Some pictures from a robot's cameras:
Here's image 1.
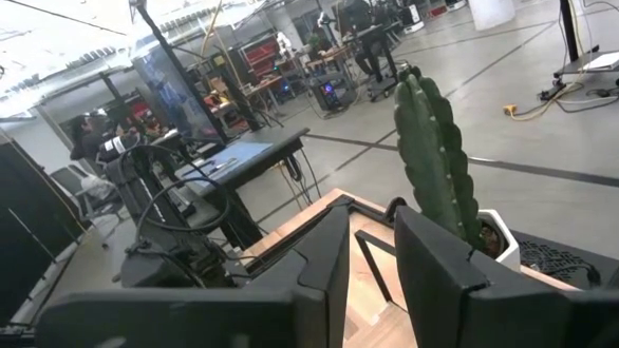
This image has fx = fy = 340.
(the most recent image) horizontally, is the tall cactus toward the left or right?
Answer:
Right.
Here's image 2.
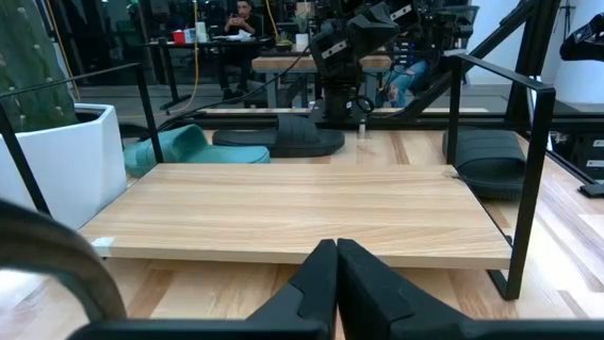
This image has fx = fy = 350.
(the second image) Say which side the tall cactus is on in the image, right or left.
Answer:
Left.
